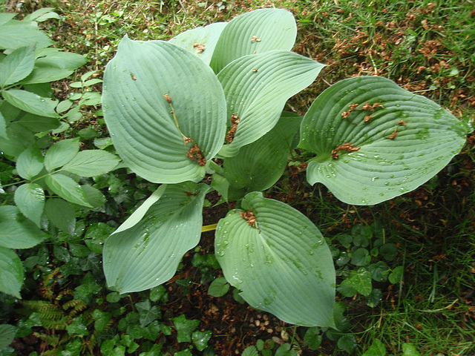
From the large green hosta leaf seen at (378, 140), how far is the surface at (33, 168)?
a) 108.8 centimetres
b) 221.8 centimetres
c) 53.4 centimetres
c)
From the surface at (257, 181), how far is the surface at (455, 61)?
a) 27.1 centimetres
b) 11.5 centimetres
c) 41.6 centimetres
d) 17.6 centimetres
c)
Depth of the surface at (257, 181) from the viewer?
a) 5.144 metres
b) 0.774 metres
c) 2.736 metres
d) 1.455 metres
b)
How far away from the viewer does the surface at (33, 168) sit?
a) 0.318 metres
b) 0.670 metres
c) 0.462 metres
b)
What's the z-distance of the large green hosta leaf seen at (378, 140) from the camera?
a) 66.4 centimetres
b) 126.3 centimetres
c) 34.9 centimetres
a)
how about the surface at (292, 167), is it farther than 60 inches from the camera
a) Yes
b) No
b)
